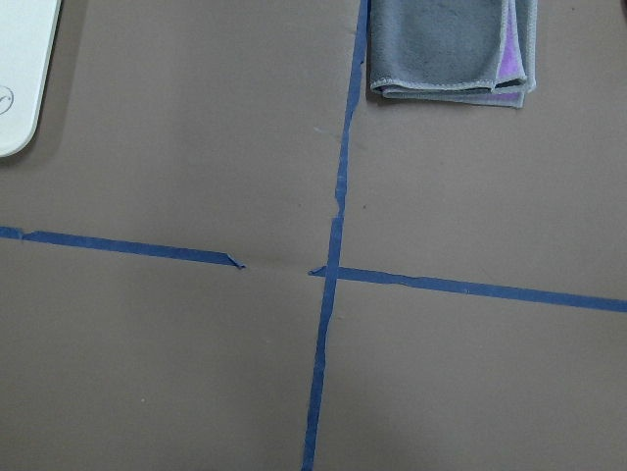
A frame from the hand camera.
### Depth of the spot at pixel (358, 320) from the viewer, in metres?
0.380

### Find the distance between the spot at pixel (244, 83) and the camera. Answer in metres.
0.388

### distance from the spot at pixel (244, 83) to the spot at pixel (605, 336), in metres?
0.369

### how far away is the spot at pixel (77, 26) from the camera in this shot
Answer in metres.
0.393

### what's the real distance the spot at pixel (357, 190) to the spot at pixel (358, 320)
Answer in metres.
0.109

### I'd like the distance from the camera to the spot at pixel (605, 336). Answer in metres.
0.374

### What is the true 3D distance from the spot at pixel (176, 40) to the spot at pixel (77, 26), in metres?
0.088

